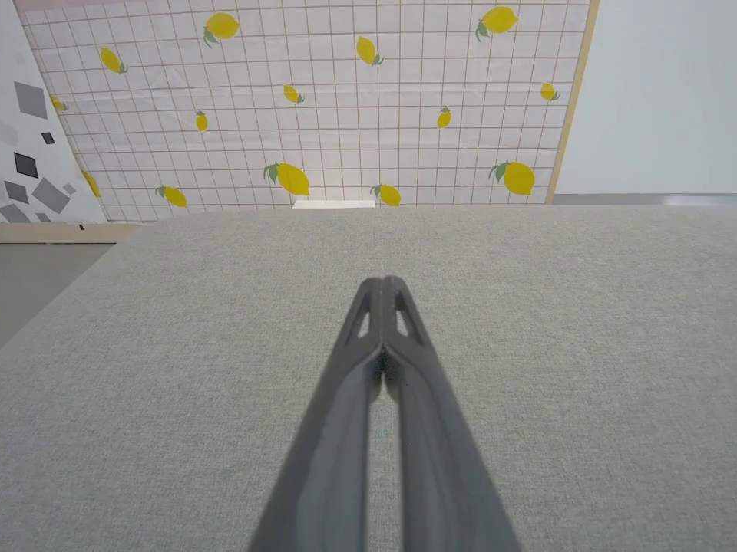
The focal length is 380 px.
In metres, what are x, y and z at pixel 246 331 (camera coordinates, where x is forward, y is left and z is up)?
(0.301, 0.098, -0.044)

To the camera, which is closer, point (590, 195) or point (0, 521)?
point (0, 521)

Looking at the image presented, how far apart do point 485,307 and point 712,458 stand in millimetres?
163

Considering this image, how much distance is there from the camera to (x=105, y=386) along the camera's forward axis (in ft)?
0.885

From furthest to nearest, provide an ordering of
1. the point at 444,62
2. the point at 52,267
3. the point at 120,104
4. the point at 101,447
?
the point at 52,267 → the point at 120,104 → the point at 444,62 → the point at 101,447

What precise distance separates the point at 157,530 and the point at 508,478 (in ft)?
0.626

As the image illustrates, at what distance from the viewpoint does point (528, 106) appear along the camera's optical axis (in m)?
0.858

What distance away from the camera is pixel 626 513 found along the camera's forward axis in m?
0.193

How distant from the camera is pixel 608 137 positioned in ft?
3.403

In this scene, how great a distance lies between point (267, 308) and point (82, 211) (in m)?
1.097

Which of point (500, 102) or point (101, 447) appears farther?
point (500, 102)

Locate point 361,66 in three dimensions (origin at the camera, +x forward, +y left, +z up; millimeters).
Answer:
(819, 15, 474)

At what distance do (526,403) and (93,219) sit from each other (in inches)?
50.55

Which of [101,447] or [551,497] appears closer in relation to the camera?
[551,497]

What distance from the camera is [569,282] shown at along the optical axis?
1.087 ft

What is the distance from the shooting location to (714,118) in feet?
3.255

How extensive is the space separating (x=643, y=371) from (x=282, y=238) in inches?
13.66

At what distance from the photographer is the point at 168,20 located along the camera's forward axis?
2.537 feet

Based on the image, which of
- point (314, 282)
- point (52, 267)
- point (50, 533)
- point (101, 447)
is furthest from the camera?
point (52, 267)

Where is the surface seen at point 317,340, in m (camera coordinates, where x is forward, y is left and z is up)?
(0.288, 0.039, -0.049)

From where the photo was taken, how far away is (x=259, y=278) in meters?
0.357

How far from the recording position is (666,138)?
103.1 centimetres

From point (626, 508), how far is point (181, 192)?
3.665 ft
